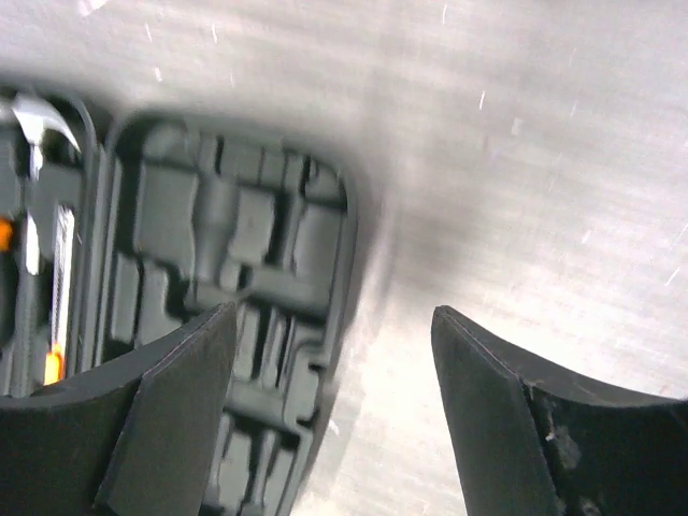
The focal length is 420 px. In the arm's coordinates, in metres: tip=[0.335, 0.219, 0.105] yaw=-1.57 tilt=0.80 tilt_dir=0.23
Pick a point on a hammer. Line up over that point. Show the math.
Hammer: at (37, 115)
Spot straight below the gripper: (371, 279)
Error right in the picture: about -0.194 m
Error up in the picture: about 0.095 m
Picture right, in the arm's axes = (cos(yaw), sin(yaw)) = (cos(-1.57), sin(-1.57)) = (0.001, -1.000)
Picture up, in the arm's axes = (-sin(yaw), cos(yaw)) = (1.000, 0.001)
Move = error right * picture right + error up * picture up = -0.194 * (0.001, -1.000) + 0.095 * (1.000, 0.001) = (0.095, 0.194) m
New position = tip + move = (0.335, 0.219) + (0.095, 0.194) = (0.430, 0.413) m
Length of the move = sqrt(0.095^2 + 0.194^2) = 0.216 m
Lined up to begin with (within 0.02 m)? 0.216 >= 0.02, so no
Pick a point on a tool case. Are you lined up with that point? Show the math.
Tool case: at (154, 190)
Spot straight below the gripper: (371, 279)
Error right in the picture: about -0.117 m
Error up in the picture: about 0.049 m
Picture right, in the arm's axes = (cos(yaw), sin(yaw)) = (cos(-1.57), sin(-1.57)) = (0.001, -1.000)
Picture up, in the arm's axes = (-sin(yaw), cos(yaw)) = (1.000, 0.001)
Move = error right * picture right + error up * picture up = -0.117 * (0.001, -1.000) + 0.049 * (1.000, 0.001) = (0.049, 0.117) m
New position = tip + move = (0.335, 0.219) + (0.049, 0.117) = (0.384, 0.336) m
Length of the move = sqrt(0.049^2 + 0.117^2) = 0.127 m
Lined up (within 0.02 m)? 0.127 >= 0.02, so no
